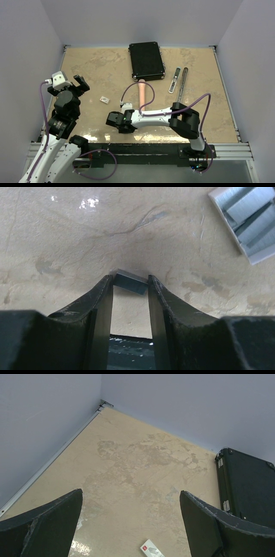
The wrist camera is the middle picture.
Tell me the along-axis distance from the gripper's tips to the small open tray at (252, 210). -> Around 0.9 centimetres forward.
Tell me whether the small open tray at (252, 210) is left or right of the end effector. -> Right, judging by the image.
